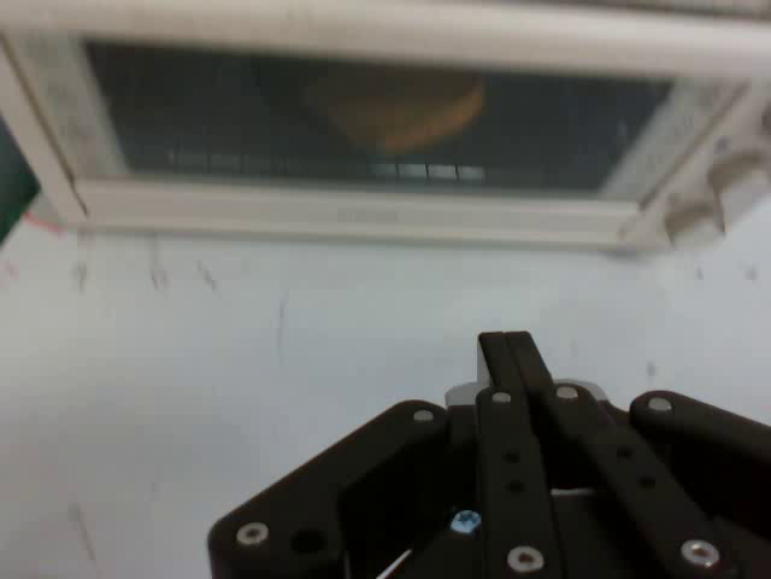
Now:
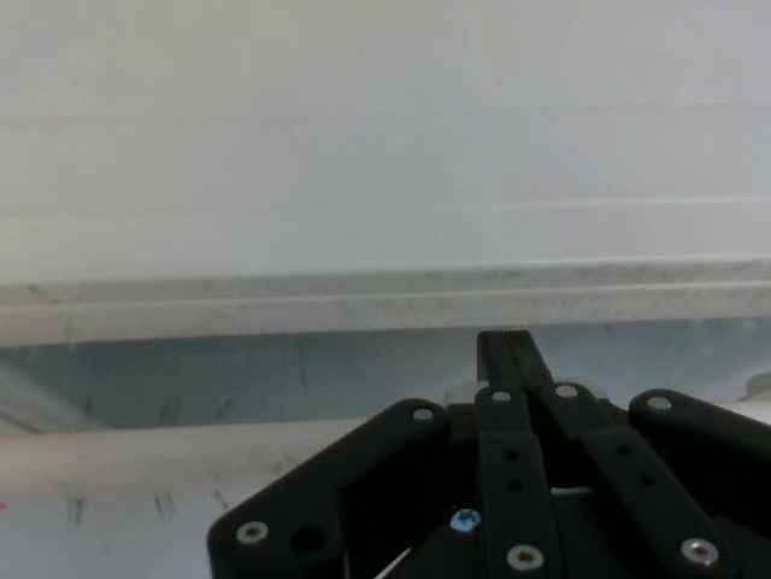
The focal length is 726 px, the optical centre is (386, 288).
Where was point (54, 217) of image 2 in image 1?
out of view
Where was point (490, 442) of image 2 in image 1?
on the gripper
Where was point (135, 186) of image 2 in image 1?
out of view
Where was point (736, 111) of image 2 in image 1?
out of view
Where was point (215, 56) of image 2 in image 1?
out of view
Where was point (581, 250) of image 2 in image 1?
out of view
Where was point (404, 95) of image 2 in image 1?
out of view
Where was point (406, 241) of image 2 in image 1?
out of view
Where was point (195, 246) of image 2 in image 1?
out of view
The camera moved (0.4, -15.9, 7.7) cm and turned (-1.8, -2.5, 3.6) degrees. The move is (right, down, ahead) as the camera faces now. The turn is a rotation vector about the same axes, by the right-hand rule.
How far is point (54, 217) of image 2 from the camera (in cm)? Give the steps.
In image 1: out of view, so can't triangulate
Estimated depth ≈ 22.5 cm
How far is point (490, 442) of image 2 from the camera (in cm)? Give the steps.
In image 1: it moves with the camera, so can't triangulate
Estimated depth ≈ 12.5 cm
